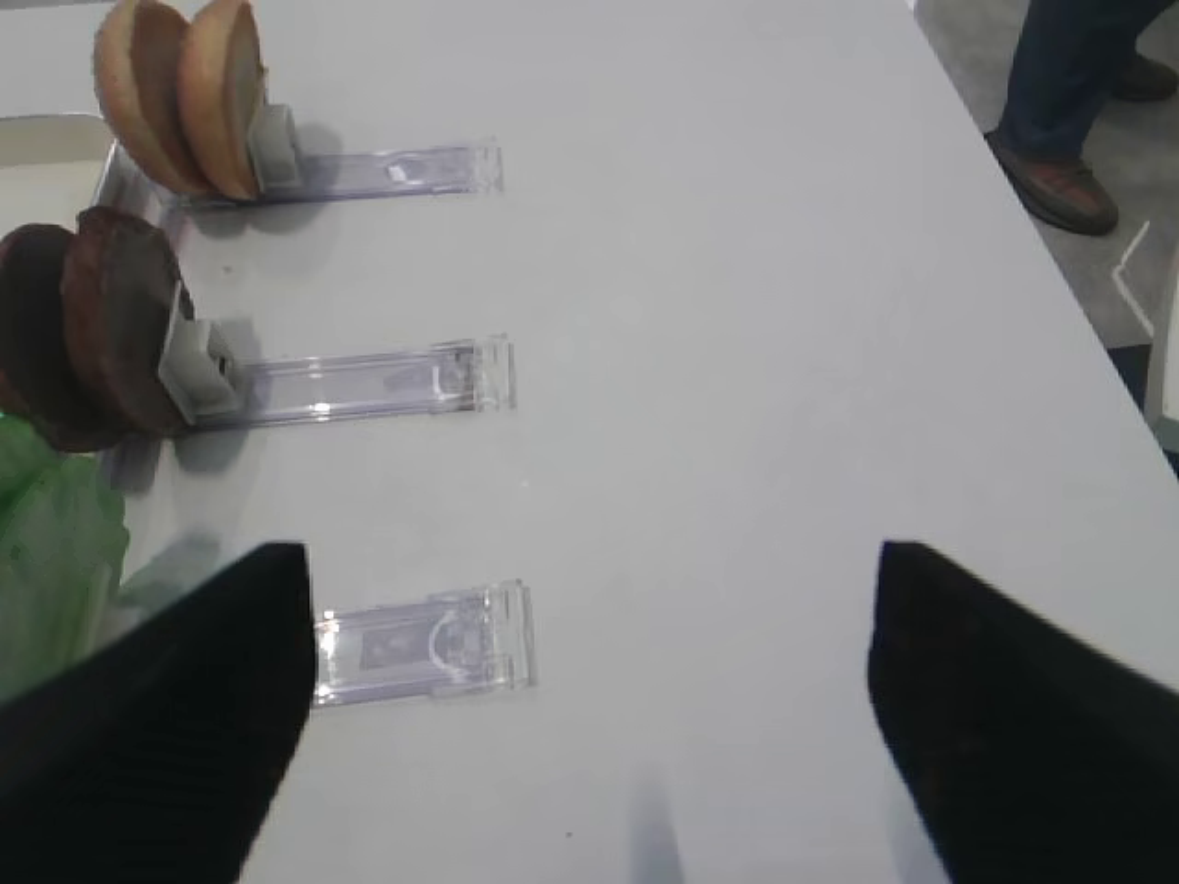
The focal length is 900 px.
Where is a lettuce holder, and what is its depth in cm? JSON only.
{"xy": [424, 645], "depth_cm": 31.1}
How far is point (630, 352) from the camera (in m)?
0.395
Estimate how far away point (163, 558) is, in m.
0.327
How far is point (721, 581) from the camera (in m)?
0.329
